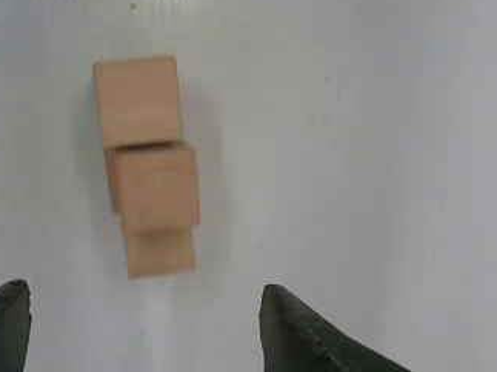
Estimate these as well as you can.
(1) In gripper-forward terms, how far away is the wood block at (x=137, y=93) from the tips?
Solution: 8.8 cm
